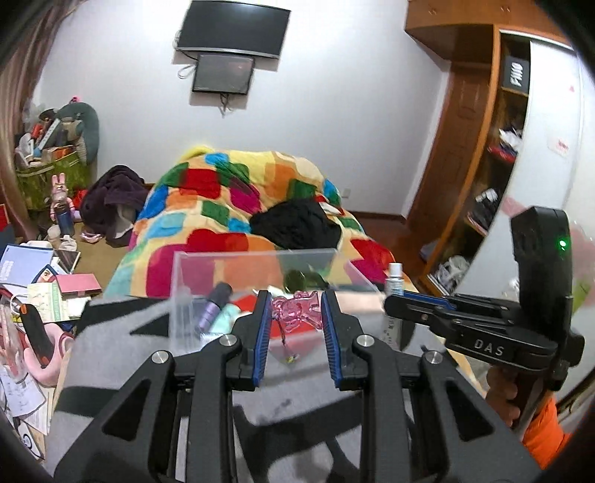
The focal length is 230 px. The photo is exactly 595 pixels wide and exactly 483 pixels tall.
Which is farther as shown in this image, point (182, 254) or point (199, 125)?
point (199, 125)

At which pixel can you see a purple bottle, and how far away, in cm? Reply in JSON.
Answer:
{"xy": [214, 305], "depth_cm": 27.6}

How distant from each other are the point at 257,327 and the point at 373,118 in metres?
2.115

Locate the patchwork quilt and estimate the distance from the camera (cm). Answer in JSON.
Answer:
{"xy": [223, 208], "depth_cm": 74.6}

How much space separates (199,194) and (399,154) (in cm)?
203.1

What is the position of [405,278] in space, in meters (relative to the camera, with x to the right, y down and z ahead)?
(0.343, 0.123, 0.667)

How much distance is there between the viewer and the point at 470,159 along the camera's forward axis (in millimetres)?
1521

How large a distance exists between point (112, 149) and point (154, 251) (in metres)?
1.464

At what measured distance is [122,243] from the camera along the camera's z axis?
703 mm

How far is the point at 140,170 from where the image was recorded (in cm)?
138.5

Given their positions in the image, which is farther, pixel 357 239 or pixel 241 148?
pixel 241 148

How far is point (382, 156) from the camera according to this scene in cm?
201.3

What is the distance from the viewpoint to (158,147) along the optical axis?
1357 millimetres

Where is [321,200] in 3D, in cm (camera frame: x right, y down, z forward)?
(10.5, -17.5, 99.0)

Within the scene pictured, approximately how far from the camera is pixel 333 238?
2.515ft

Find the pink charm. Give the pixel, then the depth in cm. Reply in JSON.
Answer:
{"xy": [296, 310], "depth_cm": 13.0}

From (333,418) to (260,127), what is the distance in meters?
1.740

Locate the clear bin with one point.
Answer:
[179, 282]

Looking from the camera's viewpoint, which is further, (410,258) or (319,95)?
(410,258)

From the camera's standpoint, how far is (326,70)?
4.628 ft

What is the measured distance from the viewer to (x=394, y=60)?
4.724ft
